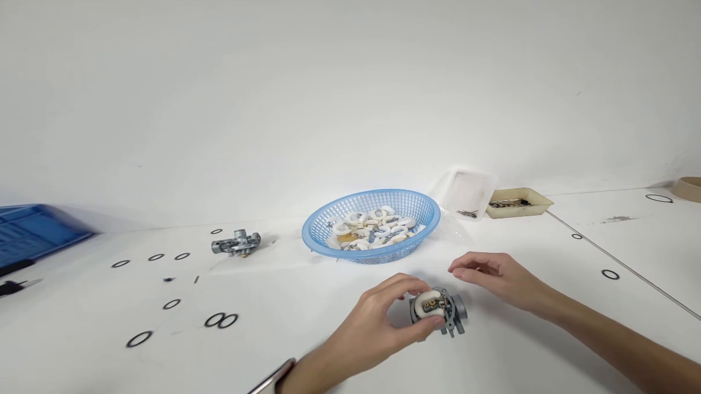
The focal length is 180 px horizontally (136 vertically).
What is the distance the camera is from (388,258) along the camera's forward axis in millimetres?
348

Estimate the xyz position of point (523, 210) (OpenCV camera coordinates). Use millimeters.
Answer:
(432, 49, 361)

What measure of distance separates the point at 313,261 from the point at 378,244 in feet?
0.48

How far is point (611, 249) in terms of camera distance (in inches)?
8.47

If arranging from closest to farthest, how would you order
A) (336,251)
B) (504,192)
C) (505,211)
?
(336,251) → (505,211) → (504,192)

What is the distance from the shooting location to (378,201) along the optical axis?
1.757 ft

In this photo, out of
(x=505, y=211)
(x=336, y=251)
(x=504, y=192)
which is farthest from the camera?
(x=504, y=192)

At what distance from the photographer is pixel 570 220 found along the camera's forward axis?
31.0 cm

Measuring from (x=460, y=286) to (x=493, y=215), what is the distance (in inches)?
10.22

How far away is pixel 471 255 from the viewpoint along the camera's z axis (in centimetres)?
22.0

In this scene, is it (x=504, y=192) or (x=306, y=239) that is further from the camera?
(x=504, y=192)

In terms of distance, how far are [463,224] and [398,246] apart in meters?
0.21

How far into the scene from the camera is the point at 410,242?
317 mm

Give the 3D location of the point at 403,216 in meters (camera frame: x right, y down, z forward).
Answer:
(0.140, 0.070, 0.501)

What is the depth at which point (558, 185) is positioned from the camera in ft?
1.33

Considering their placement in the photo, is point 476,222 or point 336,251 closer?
point 336,251

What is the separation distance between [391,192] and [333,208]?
15.5 cm

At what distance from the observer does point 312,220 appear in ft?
1.48

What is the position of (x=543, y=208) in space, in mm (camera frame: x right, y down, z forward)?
(484, 41, 344)

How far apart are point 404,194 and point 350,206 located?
0.15 meters

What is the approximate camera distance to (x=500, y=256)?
193 mm

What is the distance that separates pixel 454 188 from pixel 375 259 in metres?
0.32
